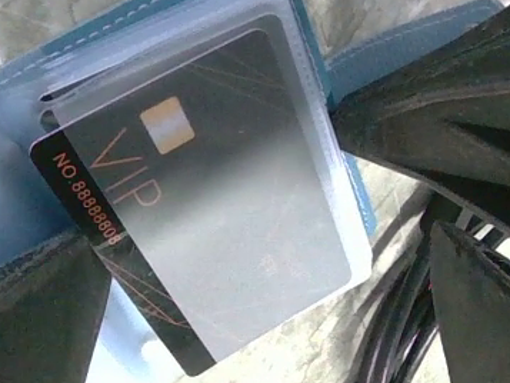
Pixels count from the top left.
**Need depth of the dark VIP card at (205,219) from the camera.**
Close to 148 millimeters.

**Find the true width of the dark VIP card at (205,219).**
Something like 56 millimeters.

